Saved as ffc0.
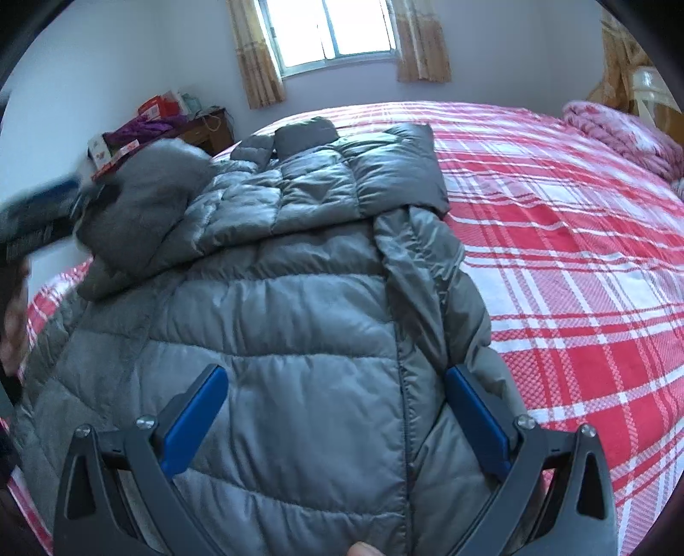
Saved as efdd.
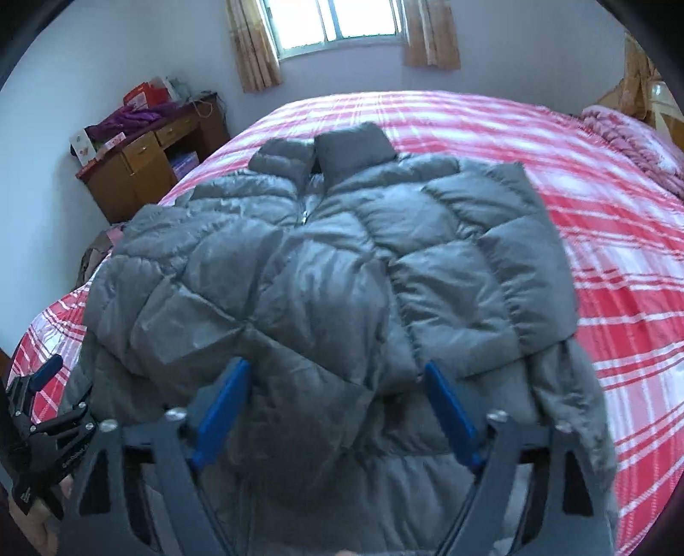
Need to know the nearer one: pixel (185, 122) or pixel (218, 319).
Pixel (218, 319).
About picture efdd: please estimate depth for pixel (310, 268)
That's 145 millimeters.
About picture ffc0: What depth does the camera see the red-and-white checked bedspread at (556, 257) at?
The depth is 150 millimeters.
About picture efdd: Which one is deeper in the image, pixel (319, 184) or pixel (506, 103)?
Pixel (506, 103) is further away.
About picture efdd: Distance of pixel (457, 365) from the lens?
The camera is 123 millimeters from pixel (457, 365).
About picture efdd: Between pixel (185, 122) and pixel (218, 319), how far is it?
Roughly 1973 millimeters in a straight line.
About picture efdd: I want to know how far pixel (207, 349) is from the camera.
Its depth is about 124 millimeters.
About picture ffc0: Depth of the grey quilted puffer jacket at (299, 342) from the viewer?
The camera is 123 millimeters from the grey quilted puffer jacket at (299, 342).
